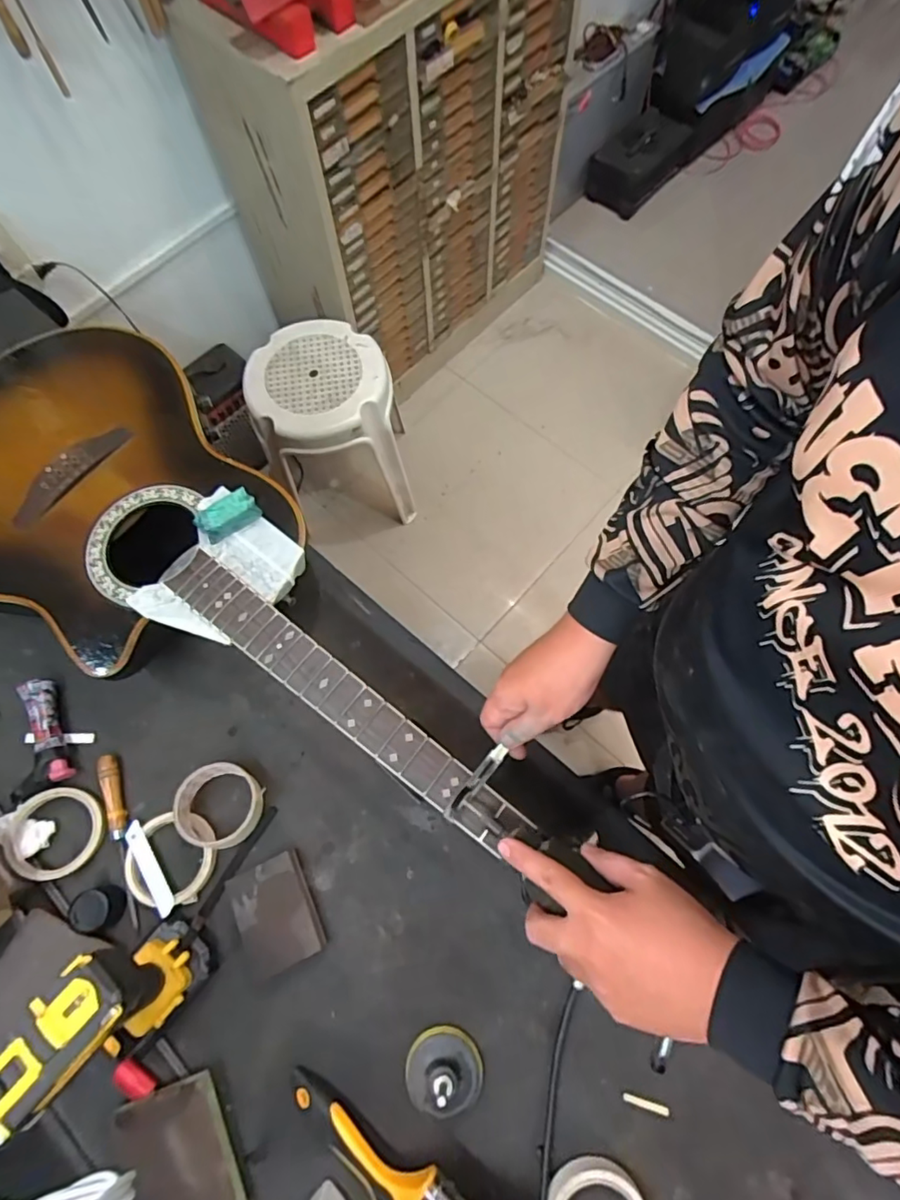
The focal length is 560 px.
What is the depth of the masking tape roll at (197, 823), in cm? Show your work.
Edge pixels: (172, 806), (264, 806)
True span ~ 9.9 cm
Span in pixels = 264 - 172 = 92 px
Depth = focal length * true span / span in pixels = 560 * 9.9 / 92 = 60.3 cm
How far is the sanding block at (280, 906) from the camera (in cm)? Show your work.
Edge pixels: (256, 866), (294, 966)
True span ~ 11.1 cm
Span in pixels = sqrt((294 - 256)**2 + (966 - 866)**2) = 107 px
Depth = focal length * true span / span in pixels = 560 * 11.1 / 107 = 58.1 cm
